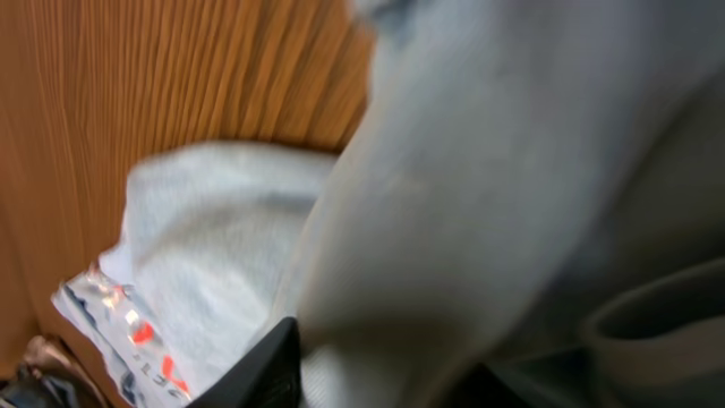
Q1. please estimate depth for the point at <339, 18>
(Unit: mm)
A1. 88 millimeters.

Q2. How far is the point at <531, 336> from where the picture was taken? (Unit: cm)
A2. Its depth is about 8.5 centimeters.

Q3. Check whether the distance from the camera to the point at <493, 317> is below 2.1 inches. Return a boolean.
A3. False

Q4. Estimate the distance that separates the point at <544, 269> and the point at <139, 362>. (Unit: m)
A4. approx 0.333 meters

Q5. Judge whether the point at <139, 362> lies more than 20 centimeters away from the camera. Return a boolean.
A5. True

